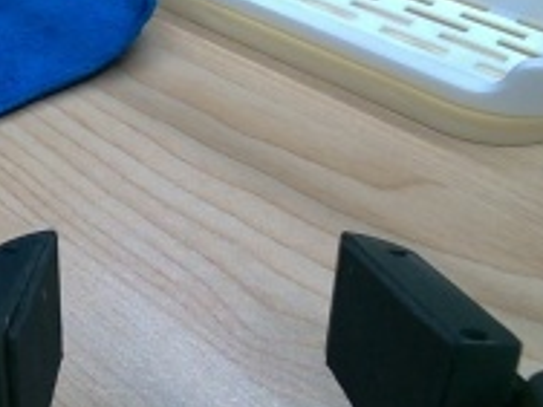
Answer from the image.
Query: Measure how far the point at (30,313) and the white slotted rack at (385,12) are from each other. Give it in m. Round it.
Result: 0.18 metres
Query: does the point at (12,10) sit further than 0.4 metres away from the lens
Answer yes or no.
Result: no
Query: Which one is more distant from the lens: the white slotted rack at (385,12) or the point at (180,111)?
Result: the white slotted rack at (385,12)
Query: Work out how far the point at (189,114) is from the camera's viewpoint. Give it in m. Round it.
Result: 0.20 metres
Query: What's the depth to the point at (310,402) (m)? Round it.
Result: 0.13 metres
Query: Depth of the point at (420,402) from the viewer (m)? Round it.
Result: 0.08 metres
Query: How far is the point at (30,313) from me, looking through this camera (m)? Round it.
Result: 0.08 metres
